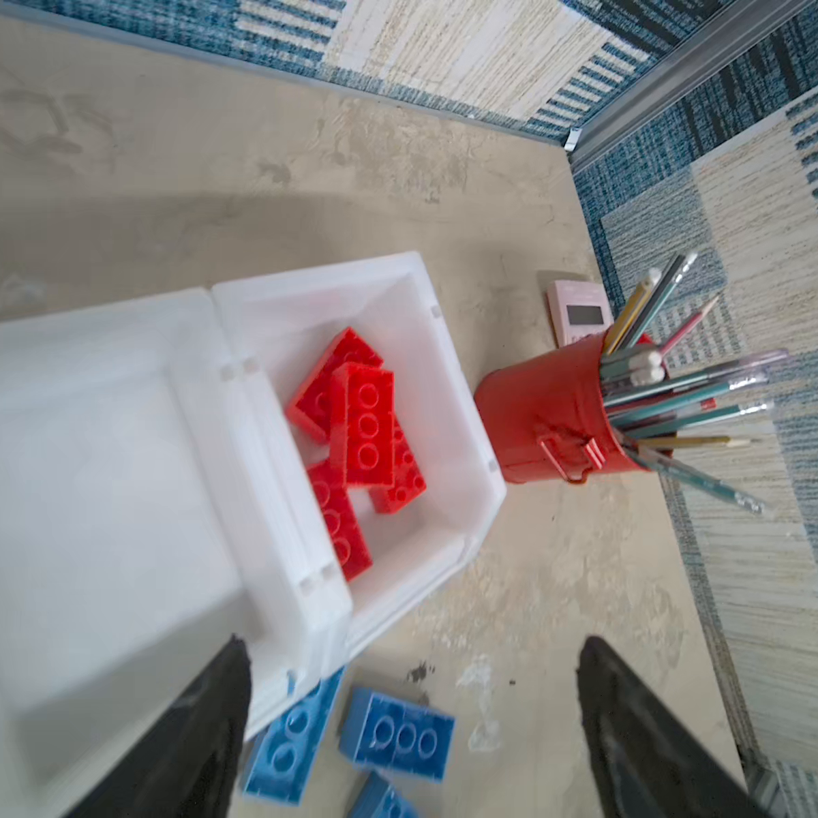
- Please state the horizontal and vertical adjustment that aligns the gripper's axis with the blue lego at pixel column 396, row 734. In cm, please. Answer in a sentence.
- Move the gripper 0.8 cm to the left and 18.8 cm down.
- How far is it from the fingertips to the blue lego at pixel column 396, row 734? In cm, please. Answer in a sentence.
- Measured from the fingertips, the blue lego at pixel column 396, row 734 is 20.9 cm away.
